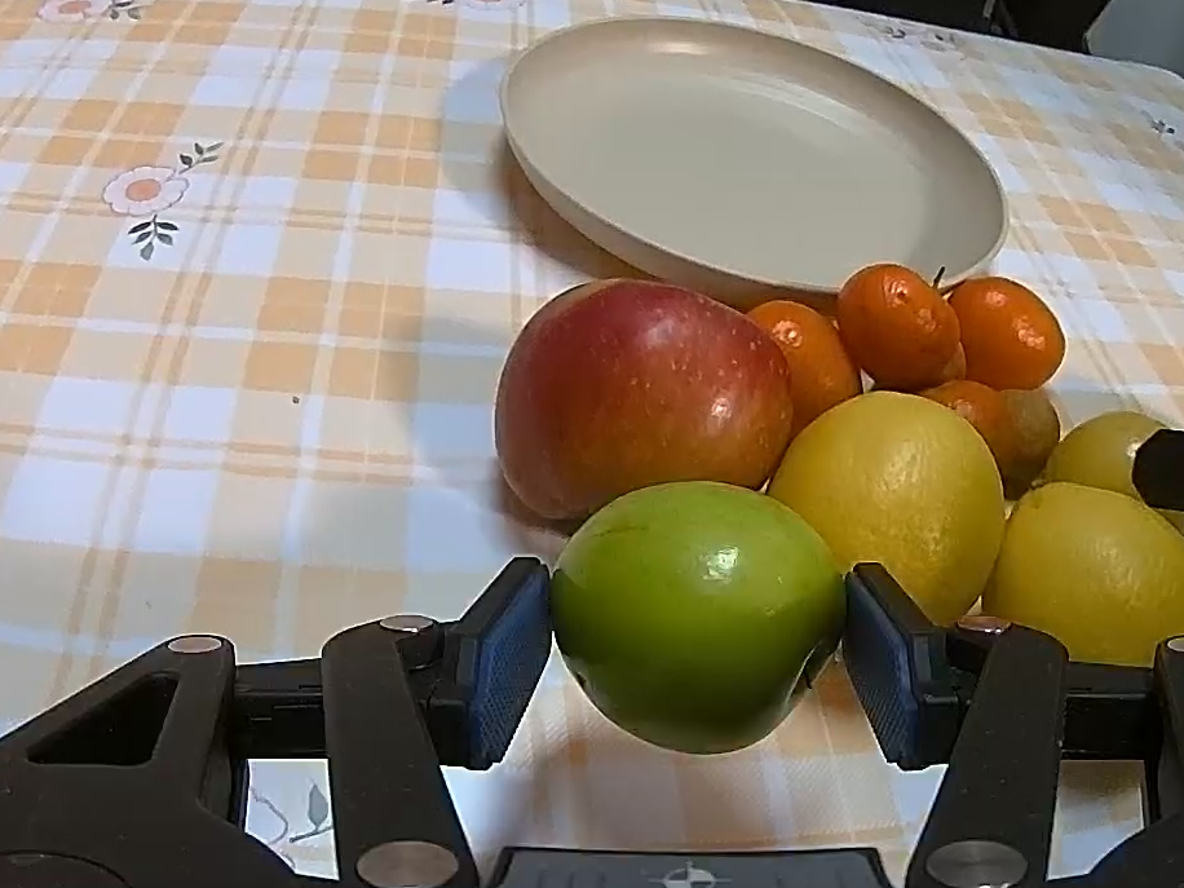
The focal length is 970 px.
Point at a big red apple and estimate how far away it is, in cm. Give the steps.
Pixel: (628, 384)
Endpoints: (495, 417), (786, 365)
Apparent size = sqrt((786 - 495)^2 + (417 - 365)^2) = 296 px
True size ≈ 6.6 cm
Depth = focal length * true size / apparent size = 970 * 6.6 / 296 = 21.6 cm
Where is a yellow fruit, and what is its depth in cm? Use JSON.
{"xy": [893, 478], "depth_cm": 20.2}
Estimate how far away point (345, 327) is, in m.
0.267
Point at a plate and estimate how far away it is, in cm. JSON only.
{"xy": [736, 163], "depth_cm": 37.6}
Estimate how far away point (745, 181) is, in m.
0.367
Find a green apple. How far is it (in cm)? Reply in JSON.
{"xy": [699, 600], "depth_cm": 12.9}
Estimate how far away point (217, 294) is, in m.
0.264
